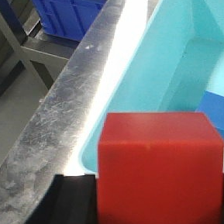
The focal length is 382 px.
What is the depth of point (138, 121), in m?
0.118
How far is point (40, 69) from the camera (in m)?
1.054
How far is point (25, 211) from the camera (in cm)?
33.9
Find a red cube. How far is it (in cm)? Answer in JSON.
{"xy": [160, 187], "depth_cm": 10.2}
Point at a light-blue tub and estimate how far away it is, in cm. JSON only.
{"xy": [142, 54], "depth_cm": 33.5}
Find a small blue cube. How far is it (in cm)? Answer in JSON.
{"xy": [219, 112], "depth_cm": 35.3}
